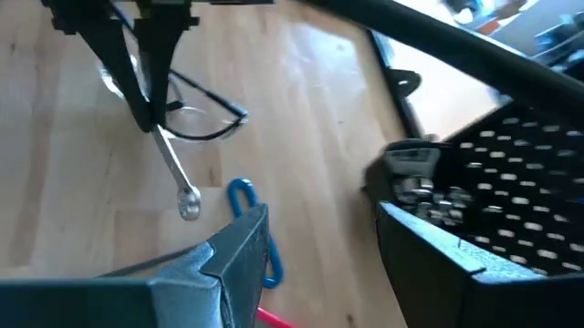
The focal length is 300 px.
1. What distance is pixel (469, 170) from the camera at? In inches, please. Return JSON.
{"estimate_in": 12.9}
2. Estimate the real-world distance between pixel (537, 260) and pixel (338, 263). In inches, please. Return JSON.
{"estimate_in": 7.2}
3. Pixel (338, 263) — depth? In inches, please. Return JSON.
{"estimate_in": 12.2}
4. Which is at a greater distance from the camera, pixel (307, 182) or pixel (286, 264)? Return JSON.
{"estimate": "pixel (307, 182)"}
